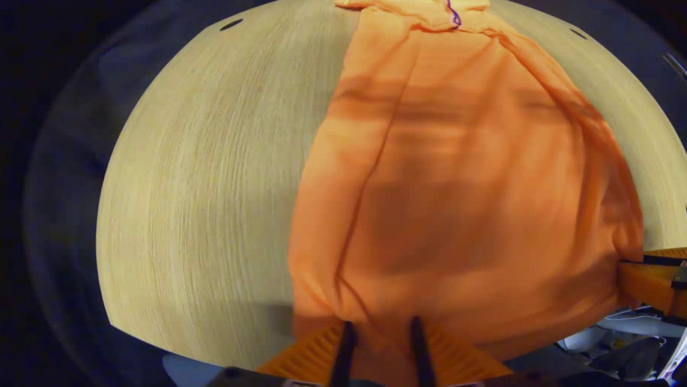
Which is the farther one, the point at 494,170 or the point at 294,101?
the point at 294,101

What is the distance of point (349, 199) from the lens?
13.5cm

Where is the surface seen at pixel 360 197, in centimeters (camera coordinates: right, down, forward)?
(1.0, 0.3, 13.6)

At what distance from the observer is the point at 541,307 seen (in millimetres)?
99

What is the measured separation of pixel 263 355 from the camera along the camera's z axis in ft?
0.405

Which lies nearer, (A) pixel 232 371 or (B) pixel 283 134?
(A) pixel 232 371

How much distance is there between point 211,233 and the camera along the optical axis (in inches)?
6.32

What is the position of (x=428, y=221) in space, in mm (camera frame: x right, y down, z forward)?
(47, 17, 127)

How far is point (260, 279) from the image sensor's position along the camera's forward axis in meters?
0.141

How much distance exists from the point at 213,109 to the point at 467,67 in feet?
0.809

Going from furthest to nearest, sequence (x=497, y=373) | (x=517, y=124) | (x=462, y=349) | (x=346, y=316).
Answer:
(x=517, y=124)
(x=346, y=316)
(x=462, y=349)
(x=497, y=373)

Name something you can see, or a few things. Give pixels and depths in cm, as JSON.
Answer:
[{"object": "table", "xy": [205, 174], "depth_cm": 18.1}, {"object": "shirt", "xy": [460, 181], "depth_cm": 13.2}]

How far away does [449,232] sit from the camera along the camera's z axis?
0.124m

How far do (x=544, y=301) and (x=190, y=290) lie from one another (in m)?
0.263

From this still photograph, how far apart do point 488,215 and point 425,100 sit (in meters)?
0.100

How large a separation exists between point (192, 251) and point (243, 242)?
0.058 meters

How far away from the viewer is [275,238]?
0.478 ft

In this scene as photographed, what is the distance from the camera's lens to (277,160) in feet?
0.540
